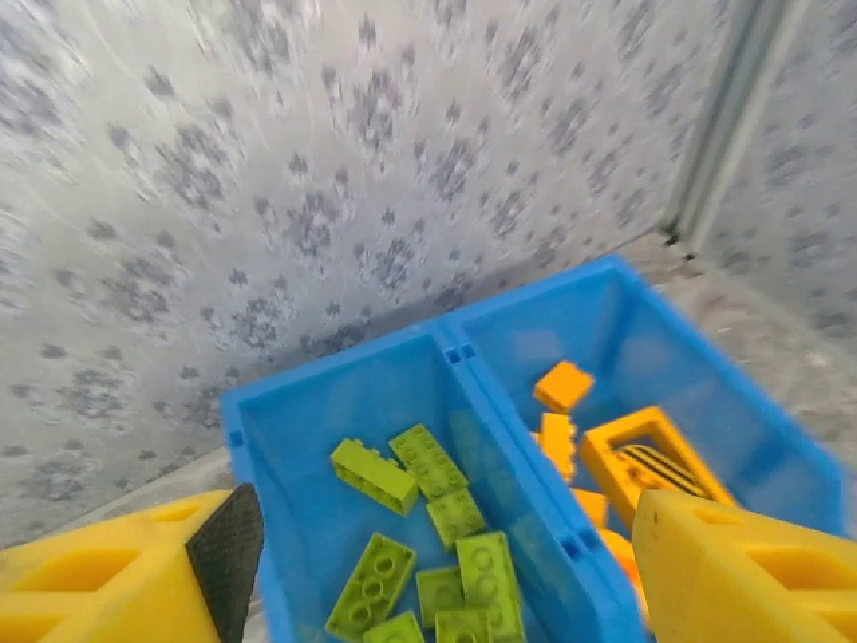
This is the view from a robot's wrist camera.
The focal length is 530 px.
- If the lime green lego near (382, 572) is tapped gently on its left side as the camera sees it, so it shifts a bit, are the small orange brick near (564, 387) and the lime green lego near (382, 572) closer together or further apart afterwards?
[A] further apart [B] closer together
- B
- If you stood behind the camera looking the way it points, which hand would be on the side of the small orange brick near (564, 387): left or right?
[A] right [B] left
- A
